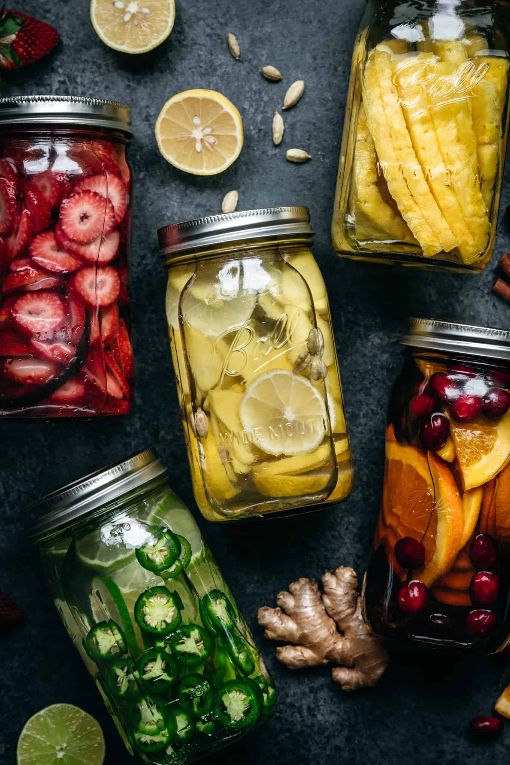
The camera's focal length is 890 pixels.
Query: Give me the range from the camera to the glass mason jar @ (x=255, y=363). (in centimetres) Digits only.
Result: 51.3
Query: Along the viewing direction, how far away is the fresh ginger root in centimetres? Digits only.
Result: 57.3
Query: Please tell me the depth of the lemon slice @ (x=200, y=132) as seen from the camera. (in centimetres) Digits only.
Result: 56.3
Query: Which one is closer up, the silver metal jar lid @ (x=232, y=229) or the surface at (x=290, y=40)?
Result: silver metal jar lid @ (x=232, y=229)
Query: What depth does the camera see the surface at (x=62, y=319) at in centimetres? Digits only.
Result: 51.6
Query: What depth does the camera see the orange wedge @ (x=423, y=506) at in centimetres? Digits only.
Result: 51.9
